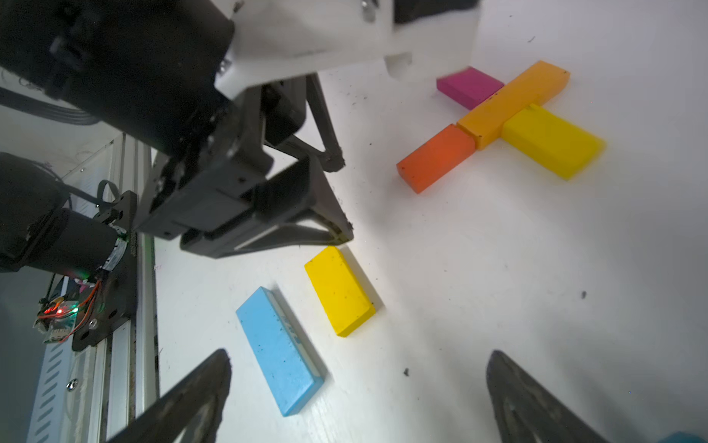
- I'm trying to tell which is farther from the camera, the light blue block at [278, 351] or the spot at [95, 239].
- In this photo, of the light blue block at [278, 351] and the spot at [95, 239], the more distant one is the spot at [95, 239].
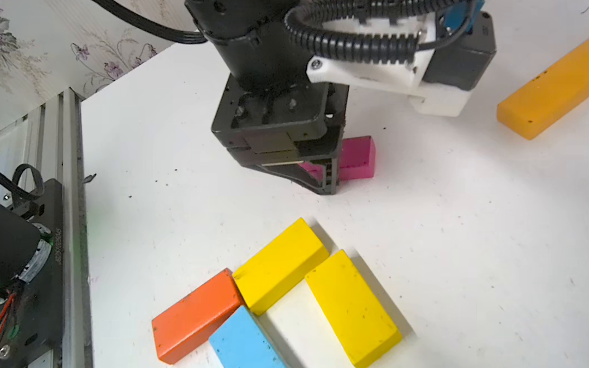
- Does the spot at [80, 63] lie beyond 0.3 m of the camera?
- yes
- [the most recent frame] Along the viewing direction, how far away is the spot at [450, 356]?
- Along the camera's viewing axis, the spot at [450, 356] is 0.191 m out.
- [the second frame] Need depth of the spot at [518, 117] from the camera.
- From where the picture was taken, the spot at [518, 117] is about 0.245 m away.
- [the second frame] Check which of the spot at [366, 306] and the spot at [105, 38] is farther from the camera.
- In terms of distance to the camera, between the spot at [366, 306] and the spot at [105, 38] the larger belongs to the spot at [105, 38].
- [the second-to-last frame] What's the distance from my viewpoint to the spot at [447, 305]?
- From where the picture was taken, the spot at [447, 305] is about 0.174 m away.
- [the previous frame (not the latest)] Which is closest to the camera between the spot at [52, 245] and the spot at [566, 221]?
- Of the spot at [52, 245] and the spot at [566, 221], the shallower in depth is the spot at [566, 221].
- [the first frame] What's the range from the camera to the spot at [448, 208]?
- Seen from the camera, the spot at [448, 208] lies at a depth of 0.206 m.
